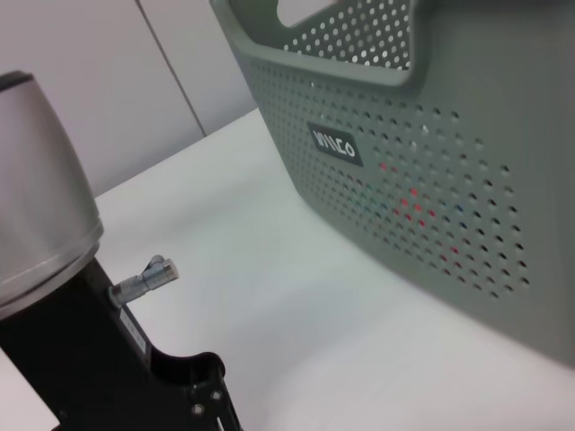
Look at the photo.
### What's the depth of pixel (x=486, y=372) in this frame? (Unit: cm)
28.4 centimeters.

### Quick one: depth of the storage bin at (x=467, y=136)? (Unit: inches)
8.6 inches.

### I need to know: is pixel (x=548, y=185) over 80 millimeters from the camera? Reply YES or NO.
YES.

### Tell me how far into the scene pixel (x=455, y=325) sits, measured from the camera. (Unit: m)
0.315 meters.

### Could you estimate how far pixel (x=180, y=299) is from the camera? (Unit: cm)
43.6 centimeters.

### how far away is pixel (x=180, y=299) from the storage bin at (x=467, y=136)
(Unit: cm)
28.8 centimeters.

